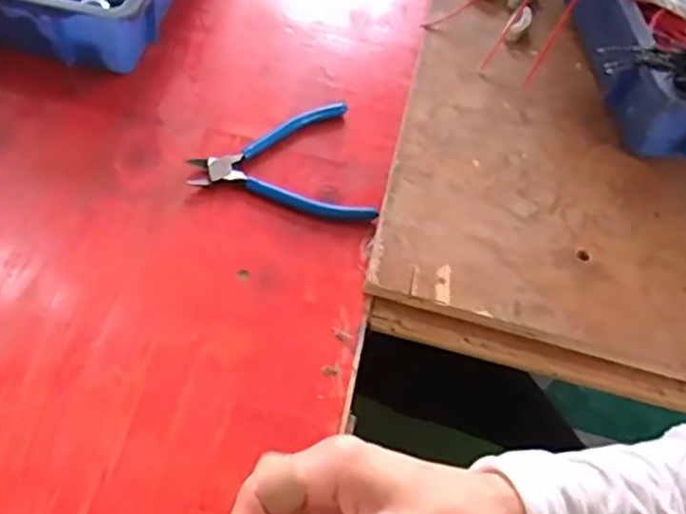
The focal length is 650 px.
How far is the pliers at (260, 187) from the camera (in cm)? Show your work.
Opposite edges: (187, 161), (379, 212)
Real span across the line of sight ~ 16.3 cm
Apparent span = sqrt((379 - 187)**2 + (212 - 161)**2) = 199 px
Depth = focal length * real span / apparent span = 650 * 16.3 / 199 = 53.2 cm
